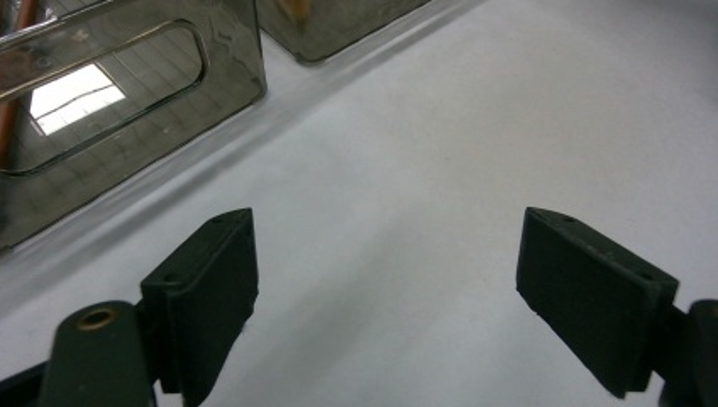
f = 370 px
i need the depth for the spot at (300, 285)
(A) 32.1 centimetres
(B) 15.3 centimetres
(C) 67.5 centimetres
B
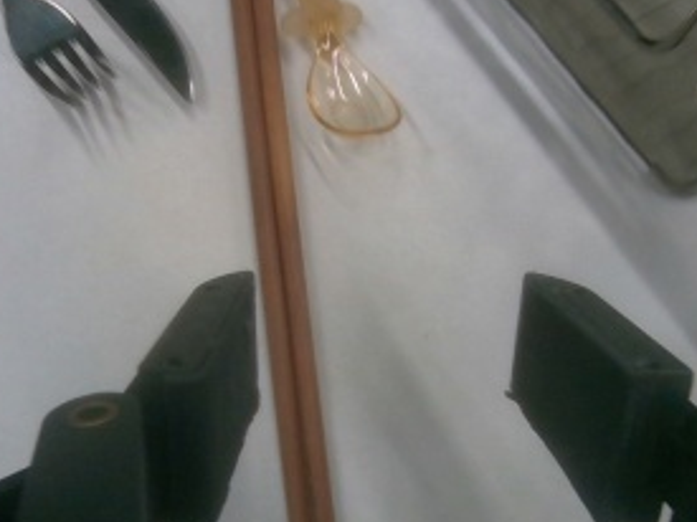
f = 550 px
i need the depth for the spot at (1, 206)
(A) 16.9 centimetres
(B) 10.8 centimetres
A
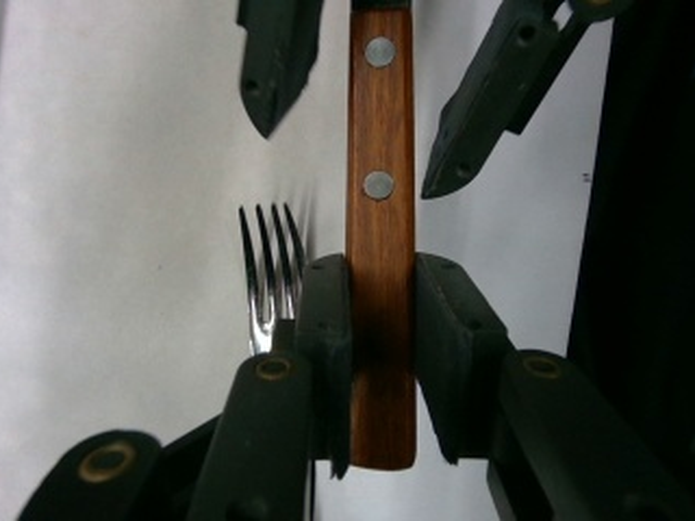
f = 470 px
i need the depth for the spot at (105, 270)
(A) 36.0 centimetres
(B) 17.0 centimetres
B
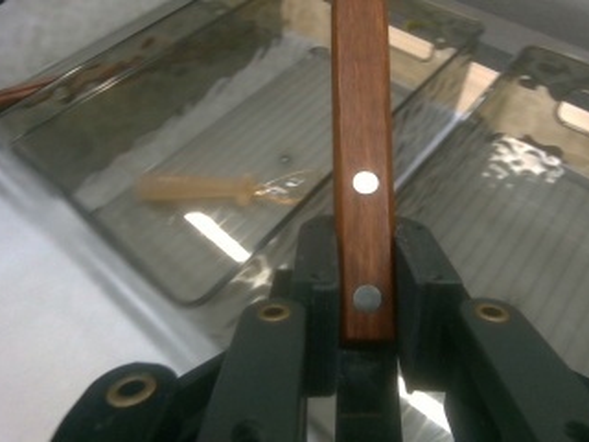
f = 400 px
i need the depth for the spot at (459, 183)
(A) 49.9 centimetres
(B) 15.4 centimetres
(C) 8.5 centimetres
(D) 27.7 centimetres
D
